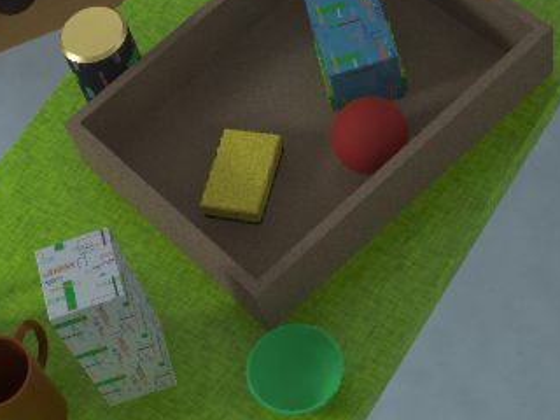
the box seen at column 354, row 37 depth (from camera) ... 1.37 meters
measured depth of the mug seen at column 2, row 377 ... 1.28 meters
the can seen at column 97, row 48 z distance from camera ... 1.38 meters
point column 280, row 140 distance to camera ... 1.38 meters
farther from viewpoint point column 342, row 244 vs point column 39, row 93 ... Point column 39, row 93
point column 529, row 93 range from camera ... 1.39 meters
